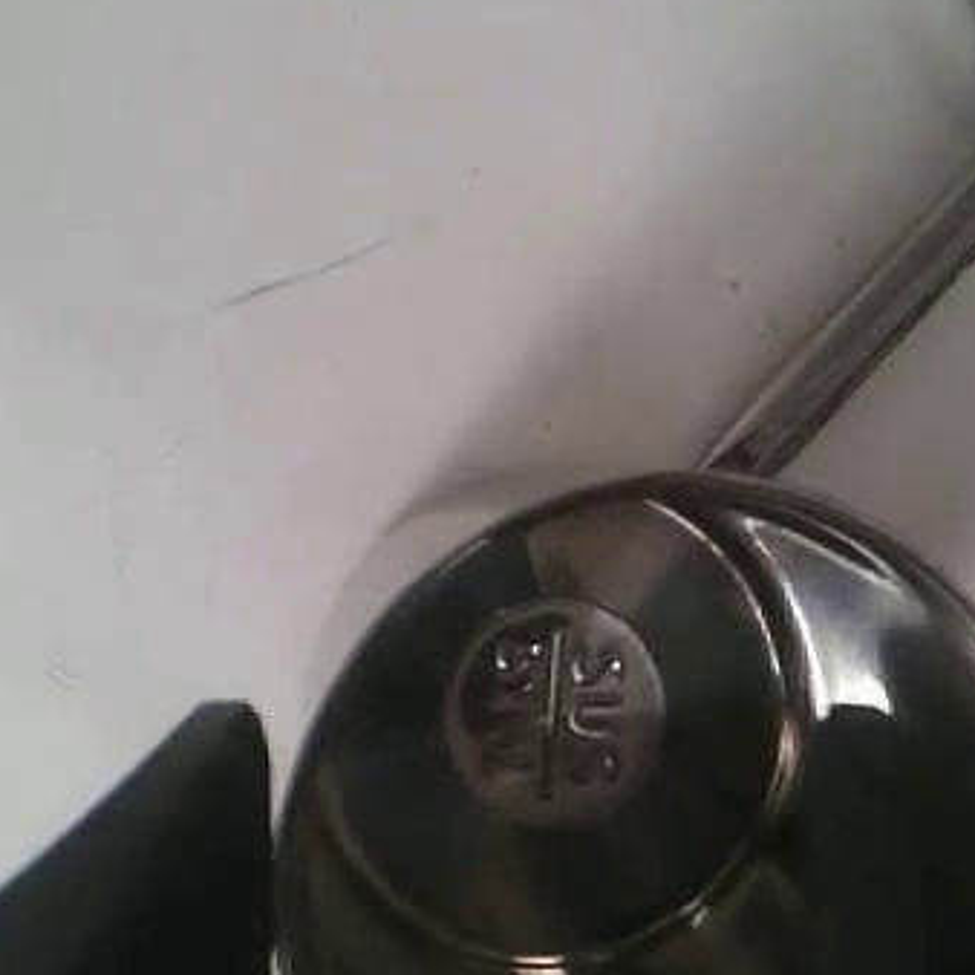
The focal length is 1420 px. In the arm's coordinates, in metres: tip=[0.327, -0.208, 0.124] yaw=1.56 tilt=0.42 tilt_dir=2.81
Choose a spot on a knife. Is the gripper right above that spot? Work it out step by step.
Knife: at (884, 318)
Where the gripper would land: (443, 658)
Gap right in the image ≈ 0.070 m
Gap up in the image ≈ 0.054 m
Image right, in the arm's axes = (cos(yaw), sin(yaw)) = (cos(1.56), sin(1.56)) = (0.011, 1.000)
Image up, in the arm's axes = (-sin(yaw), cos(yaw)) = (-1.000, 0.011)
Move = gap right × image right + gap up × image up = 0.070 × (0.011, 1.000) + 0.054 × (-1.000, 0.011) = (-0.053, 0.071) m
Goal = tip + move = (0.327, -0.208) + (-0.053, 0.071) = (0.274, -0.137) m
Length of the move = √((-0.053)² + 0.071²) = 0.089 m
Lined up (within 0.02 m)? 0.089 ≥ 0.02, so no
